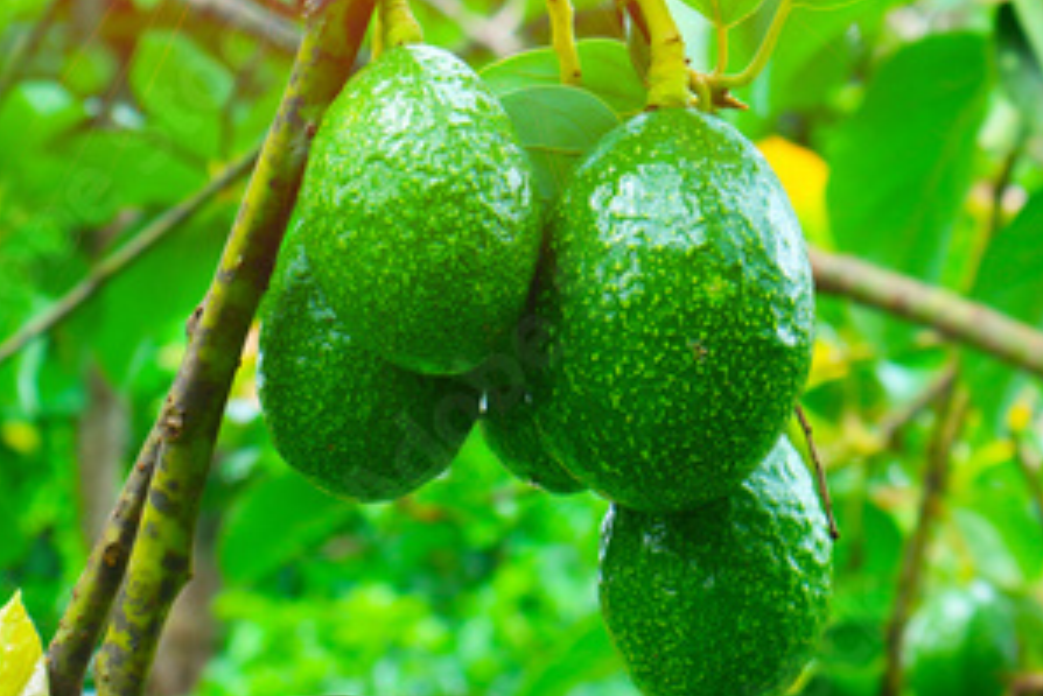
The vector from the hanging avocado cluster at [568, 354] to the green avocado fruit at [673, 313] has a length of 0.034 metres.
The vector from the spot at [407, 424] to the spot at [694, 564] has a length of 0.091 metres.
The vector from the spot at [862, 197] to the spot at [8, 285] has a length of 0.570 metres.
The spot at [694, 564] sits 0.490 metres from the camera.
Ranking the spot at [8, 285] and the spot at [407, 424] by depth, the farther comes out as the spot at [8, 285].
